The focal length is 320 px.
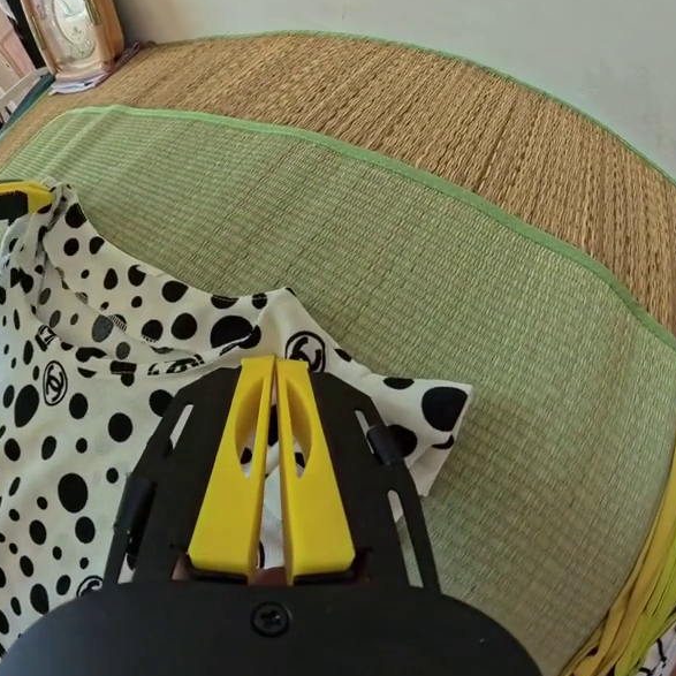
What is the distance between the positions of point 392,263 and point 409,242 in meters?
0.020

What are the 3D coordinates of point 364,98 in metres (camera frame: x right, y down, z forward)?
(0.035, -0.224, 0.261)

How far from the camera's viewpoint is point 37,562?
0.118 metres

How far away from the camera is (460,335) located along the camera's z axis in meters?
0.175

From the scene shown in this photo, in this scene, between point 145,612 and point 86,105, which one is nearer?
point 145,612

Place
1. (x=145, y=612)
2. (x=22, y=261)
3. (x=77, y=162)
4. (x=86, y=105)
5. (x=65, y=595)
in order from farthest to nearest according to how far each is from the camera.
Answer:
(x=86, y=105) > (x=77, y=162) > (x=22, y=261) > (x=65, y=595) > (x=145, y=612)

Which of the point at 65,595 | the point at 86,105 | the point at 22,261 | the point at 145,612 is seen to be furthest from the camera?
the point at 86,105

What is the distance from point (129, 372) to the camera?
166 millimetres

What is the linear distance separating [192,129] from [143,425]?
282mm

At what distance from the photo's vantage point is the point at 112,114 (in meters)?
0.305

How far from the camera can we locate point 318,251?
0.199m

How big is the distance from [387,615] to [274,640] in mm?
20

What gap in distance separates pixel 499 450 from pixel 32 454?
0.968ft

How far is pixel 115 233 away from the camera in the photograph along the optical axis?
0.722 ft

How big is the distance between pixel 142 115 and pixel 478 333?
42.6cm

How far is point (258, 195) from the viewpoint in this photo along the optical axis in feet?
0.719

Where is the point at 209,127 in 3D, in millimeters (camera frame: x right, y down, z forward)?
(-114, -209, 261)

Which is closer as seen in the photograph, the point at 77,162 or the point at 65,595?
the point at 65,595

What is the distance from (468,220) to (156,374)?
22.0 centimetres

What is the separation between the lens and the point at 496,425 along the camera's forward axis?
15.3 cm

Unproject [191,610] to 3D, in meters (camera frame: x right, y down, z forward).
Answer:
(-0.022, 0.045, 0.037)

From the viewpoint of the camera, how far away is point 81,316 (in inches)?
7.43

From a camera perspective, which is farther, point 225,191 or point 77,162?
point 77,162
